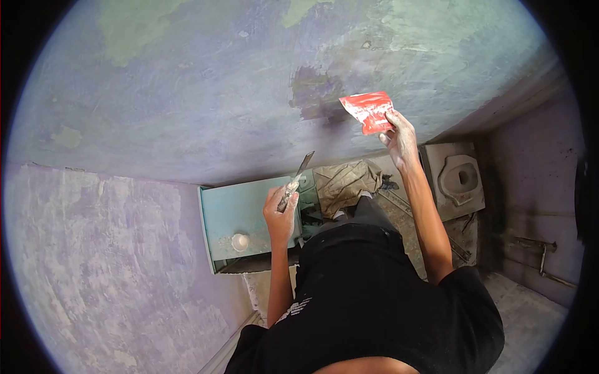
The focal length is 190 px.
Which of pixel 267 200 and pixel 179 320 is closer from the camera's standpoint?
pixel 267 200

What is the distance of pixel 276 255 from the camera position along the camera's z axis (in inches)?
16.75

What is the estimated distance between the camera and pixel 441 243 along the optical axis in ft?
1.025

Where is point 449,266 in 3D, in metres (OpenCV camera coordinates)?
(0.319, 0.147, 0.288)

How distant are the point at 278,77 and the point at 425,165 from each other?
1.410 meters

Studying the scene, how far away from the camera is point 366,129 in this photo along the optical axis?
0.358 metres

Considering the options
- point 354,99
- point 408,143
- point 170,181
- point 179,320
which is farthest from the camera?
point 170,181

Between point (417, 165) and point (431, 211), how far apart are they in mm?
100

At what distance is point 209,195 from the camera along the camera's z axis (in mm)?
1097

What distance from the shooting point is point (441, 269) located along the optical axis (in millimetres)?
285

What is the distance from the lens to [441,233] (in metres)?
0.318

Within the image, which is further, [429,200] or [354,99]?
[354,99]

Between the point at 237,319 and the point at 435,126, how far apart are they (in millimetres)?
1900

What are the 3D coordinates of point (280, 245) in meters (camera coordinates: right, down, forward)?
(-0.038, 0.111, 0.426)

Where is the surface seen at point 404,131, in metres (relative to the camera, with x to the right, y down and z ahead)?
(0.210, -0.128, 0.321)

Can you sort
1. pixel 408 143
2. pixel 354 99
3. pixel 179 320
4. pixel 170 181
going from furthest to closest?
pixel 170 181 > pixel 179 320 > pixel 354 99 > pixel 408 143

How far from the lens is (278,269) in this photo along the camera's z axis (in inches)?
16.59

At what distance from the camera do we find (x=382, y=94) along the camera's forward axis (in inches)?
14.86

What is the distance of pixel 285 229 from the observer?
1.377ft

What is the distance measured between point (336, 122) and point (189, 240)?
1.058 meters

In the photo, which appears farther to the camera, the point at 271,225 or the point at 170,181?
the point at 170,181

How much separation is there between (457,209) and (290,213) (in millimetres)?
1422

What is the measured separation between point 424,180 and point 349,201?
1114 mm
